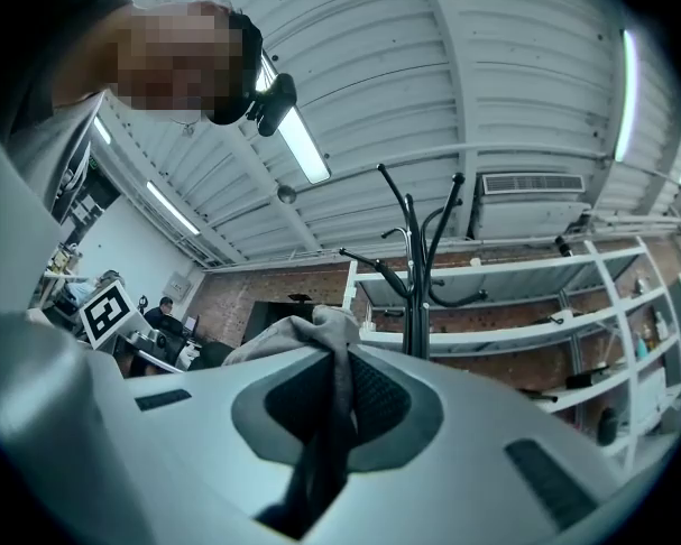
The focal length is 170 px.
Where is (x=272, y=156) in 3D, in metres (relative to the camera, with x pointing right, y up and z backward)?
(-0.742, 1.246, -1.529)

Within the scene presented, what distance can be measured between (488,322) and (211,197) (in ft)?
12.55

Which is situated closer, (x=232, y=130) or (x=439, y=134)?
(x=439, y=134)

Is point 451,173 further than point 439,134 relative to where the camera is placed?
Yes

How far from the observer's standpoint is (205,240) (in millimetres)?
3180

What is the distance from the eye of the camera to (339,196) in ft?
6.12

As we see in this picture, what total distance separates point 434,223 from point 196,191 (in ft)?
11.57

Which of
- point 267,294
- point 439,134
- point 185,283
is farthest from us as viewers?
point 185,283

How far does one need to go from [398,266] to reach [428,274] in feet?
5.47

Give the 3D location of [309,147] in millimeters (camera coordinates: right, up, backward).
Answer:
(-240, 946, -1090)

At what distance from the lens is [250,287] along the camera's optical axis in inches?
110.77

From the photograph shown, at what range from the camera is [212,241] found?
2919 mm

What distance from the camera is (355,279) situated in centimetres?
124.0

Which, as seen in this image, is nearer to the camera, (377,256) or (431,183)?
(431,183)

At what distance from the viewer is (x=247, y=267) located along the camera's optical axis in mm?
3101

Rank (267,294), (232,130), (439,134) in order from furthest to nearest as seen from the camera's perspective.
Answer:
(267,294) > (232,130) > (439,134)

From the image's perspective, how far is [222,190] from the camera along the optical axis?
6.553 ft

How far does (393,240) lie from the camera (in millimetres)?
2256

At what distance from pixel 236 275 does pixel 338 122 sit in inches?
131.80

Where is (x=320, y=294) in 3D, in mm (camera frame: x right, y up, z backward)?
(-253, -275, -2109)

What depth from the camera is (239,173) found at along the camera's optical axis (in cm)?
173.4

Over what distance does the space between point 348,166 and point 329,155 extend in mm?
256

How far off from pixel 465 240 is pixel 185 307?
5.84m
